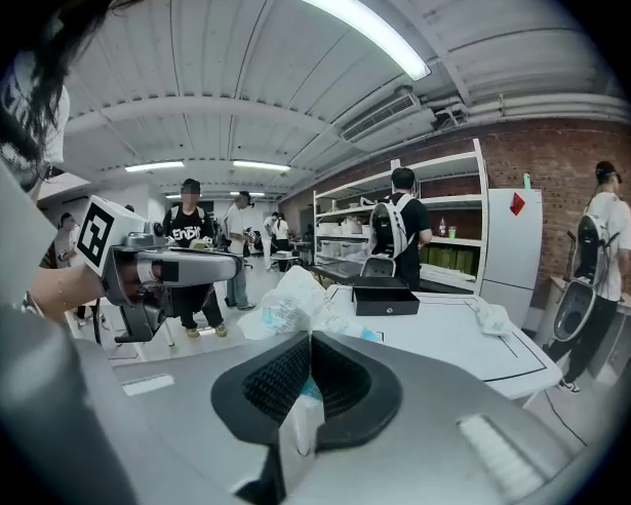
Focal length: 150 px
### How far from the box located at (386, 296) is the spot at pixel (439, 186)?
Around 2.20 meters.

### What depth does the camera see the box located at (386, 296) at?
Around 0.64 meters.

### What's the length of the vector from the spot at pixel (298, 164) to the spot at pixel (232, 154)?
Around 1.71 meters.

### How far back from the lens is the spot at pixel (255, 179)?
Around 4.54 meters.

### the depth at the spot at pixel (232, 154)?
Around 2.89 meters.

